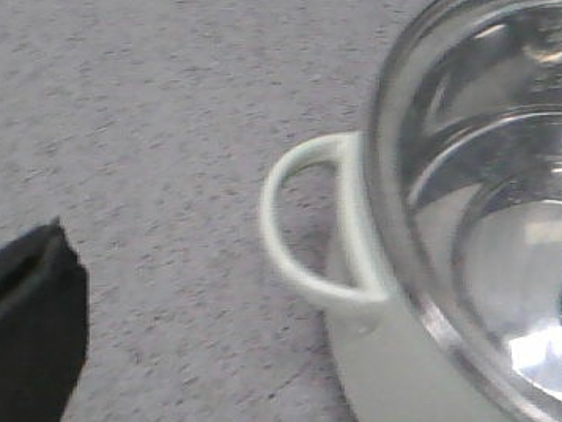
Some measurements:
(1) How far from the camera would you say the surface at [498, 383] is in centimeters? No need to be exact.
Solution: I'd say 23 centimetres.
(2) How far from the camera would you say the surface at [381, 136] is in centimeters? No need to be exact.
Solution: I'd say 29 centimetres.
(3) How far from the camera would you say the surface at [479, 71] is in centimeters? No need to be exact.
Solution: I'd say 35 centimetres.
